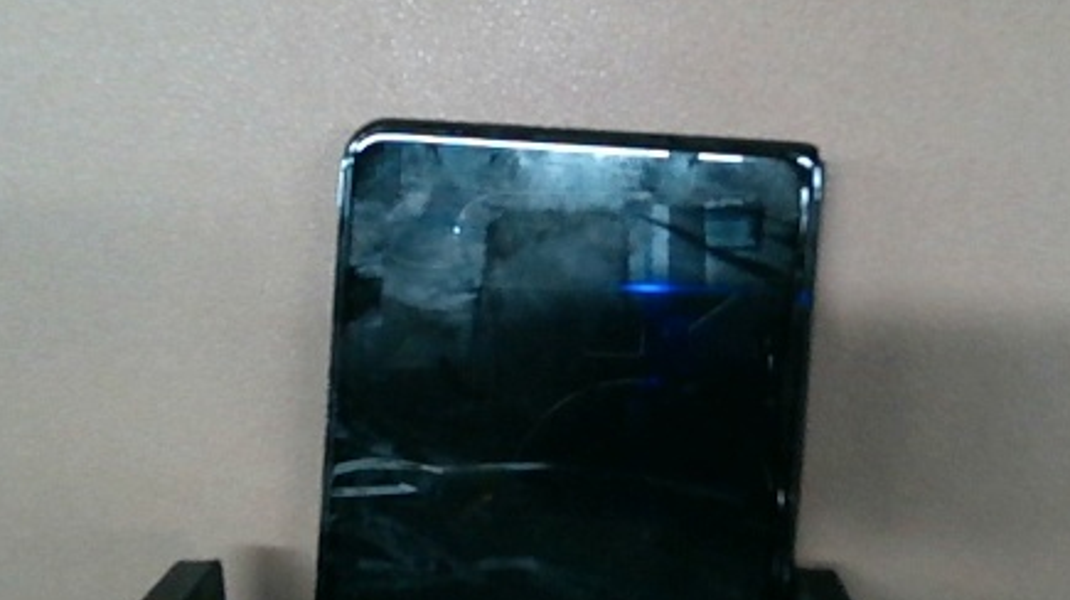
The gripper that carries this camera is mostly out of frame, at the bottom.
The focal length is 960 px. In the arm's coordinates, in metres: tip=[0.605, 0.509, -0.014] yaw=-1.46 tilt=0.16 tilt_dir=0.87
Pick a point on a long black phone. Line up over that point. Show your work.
Long black phone: pixel (564, 478)
Where the gripper would land: (514, 591)
Offset right in the picture ≈ 0.012 m
Offset up in the picture ≈ 0.026 m
Picture right, in the arm's axes = (cos(yaw), sin(yaw)) = (cos(-1.46), sin(-1.46)) = (0.111, -0.994)
Picture up, in the arm's axes = (-sin(yaw), cos(yaw)) = (0.994, 0.111)
Move = offset right × picture right + offset up × picture up = 0.012 × (0.111, -0.994) + 0.026 × (0.994, 0.111) = (0.027, -0.009) m
New position = tip + move = (0.605, 0.509) + (0.027, -0.009) = (0.632, 0.500) m
Distance to move = √(0.027² + (-0.009)²) = 0.028 m
Lined up before moving (within 0.02 m)? 0.028 ≥ 0.02, so no
